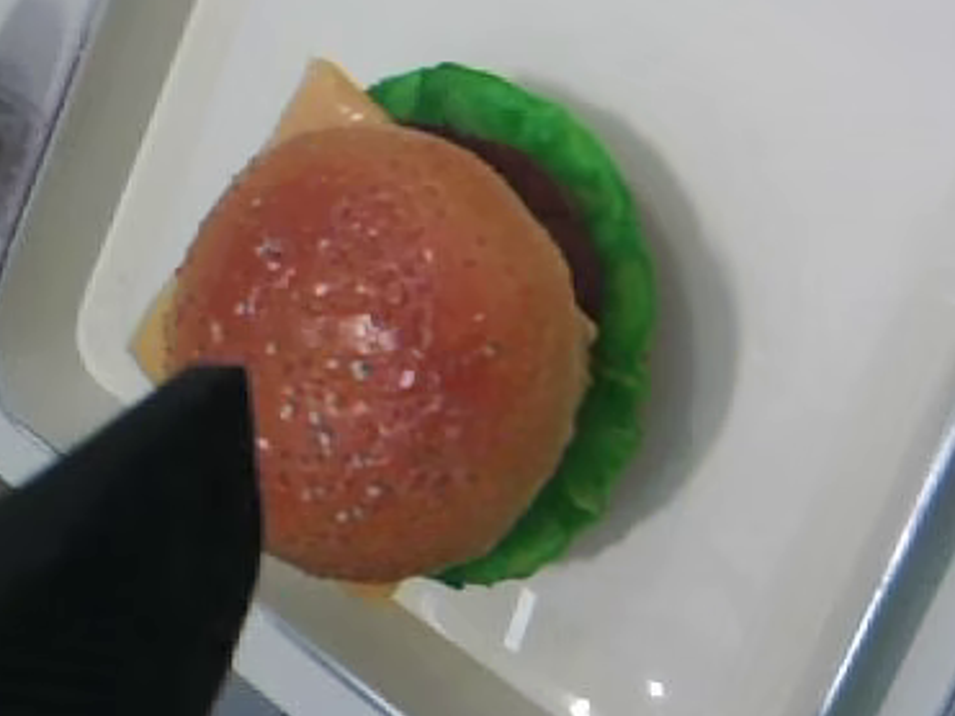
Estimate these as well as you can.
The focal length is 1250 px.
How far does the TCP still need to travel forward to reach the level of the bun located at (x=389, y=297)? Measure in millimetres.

Approx. 108 mm

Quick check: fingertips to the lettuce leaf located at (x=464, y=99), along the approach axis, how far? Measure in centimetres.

Approx. 17.6 cm

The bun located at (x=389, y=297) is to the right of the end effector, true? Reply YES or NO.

NO

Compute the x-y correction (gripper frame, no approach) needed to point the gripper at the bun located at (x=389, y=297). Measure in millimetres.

Left by 42 mm, down by 39 mm

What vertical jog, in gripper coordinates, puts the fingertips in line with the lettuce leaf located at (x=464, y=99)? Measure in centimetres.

Down by 2.1 cm

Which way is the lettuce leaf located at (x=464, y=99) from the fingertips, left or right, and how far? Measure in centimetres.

Left by 3.4 cm

